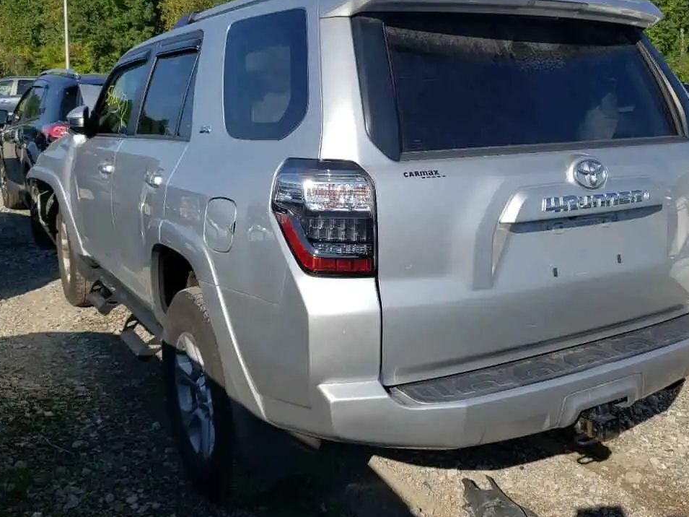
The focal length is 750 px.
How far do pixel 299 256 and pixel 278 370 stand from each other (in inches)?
16.0

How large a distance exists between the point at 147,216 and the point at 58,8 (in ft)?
177

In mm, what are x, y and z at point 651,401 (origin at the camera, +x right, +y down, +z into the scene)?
(1776, 824, 4285)

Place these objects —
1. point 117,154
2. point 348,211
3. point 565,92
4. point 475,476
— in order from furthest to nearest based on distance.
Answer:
point 117,154 > point 475,476 > point 565,92 > point 348,211

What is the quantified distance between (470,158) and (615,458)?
200cm

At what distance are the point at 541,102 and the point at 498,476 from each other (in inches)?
70.2

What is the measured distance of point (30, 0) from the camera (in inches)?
2545

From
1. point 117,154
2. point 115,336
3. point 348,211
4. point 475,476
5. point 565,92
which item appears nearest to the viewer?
point 348,211

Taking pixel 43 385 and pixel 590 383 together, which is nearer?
pixel 590 383

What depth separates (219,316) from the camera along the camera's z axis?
2.83m

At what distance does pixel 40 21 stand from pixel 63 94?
56.4 m

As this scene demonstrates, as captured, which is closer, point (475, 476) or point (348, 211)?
point (348, 211)

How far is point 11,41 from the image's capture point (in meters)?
56.3

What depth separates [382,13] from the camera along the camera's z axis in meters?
2.55

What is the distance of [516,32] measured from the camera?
2784 mm

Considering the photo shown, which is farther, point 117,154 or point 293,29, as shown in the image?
point 117,154

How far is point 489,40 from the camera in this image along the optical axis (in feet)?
8.95

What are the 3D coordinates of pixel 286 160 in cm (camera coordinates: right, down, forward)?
(-19, -33, 252)

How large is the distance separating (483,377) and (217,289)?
103cm

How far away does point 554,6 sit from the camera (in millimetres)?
2785

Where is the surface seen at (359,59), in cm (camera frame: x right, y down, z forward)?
(5, -66, 249)

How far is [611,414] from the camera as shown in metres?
2.82

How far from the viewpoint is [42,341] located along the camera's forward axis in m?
5.42
